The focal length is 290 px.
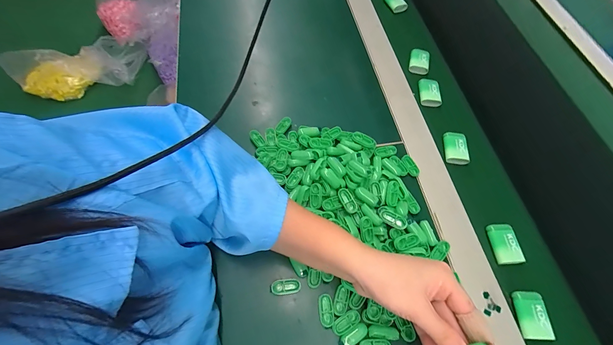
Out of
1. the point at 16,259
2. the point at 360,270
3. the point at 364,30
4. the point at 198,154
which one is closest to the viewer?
the point at 16,259

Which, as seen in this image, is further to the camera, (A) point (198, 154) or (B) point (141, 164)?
(A) point (198, 154)

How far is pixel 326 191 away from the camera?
0.38m

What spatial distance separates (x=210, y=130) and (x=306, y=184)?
0.478 feet

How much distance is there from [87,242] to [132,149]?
10.0 centimetres

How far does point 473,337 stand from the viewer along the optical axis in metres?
0.24

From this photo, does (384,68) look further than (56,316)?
Yes

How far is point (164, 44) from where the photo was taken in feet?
4.67

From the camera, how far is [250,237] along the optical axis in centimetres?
29.6

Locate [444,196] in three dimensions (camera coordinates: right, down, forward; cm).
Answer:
(36.1, 6.4, 74.5)

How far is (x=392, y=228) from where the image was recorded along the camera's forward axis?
360 millimetres

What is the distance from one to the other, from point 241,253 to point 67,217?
0.17 metres

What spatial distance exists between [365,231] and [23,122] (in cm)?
32.7

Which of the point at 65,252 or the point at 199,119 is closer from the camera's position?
the point at 65,252

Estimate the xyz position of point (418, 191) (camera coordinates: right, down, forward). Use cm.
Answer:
(16.4, 2.8, 41.6)

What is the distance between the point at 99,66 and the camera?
129.2cm

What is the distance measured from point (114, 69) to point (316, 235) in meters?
1.45

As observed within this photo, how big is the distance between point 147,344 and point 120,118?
208mm

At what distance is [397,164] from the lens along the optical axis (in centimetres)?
42.1

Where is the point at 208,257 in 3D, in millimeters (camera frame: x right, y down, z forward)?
(-107, 92, 309)

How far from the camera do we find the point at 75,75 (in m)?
1.32

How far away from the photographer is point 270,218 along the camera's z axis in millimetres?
295

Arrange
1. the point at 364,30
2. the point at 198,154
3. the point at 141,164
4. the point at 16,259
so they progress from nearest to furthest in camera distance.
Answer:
the point at 16,259 → the point at 141,164 → the point at 198,154 → the point at 364,30
